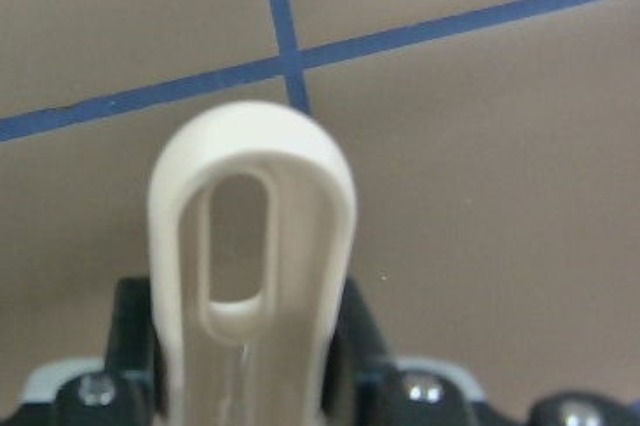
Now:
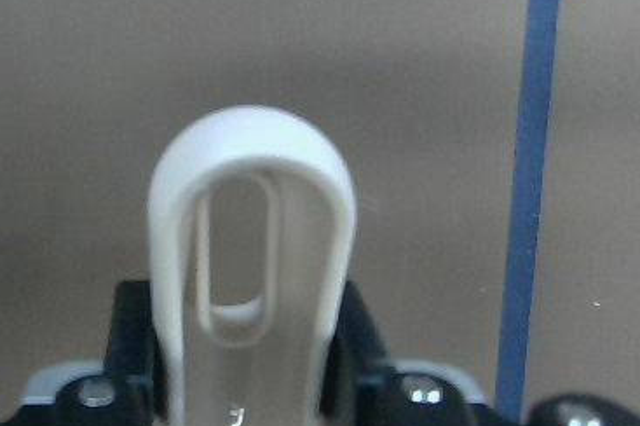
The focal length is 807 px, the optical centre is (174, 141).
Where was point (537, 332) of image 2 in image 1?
hidden
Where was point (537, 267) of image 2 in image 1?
hidden
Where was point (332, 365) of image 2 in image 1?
on the gripper
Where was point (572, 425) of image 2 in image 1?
on the gripper
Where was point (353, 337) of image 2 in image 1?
on the gripper
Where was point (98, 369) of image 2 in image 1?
on the gripper
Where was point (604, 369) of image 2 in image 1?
hidden
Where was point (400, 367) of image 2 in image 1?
on the gripper
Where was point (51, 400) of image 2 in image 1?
on the gripper
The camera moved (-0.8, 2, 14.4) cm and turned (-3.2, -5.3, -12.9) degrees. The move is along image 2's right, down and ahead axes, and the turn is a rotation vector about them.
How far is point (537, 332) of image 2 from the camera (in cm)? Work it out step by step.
Same point in image 1: hidden, so can't triangulate
Estimated depth ≈ 25.0 cm
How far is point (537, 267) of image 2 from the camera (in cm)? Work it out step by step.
Same point in image 1: hidden, so can't triangulate
Estimated depth ≈ 24.7 cm
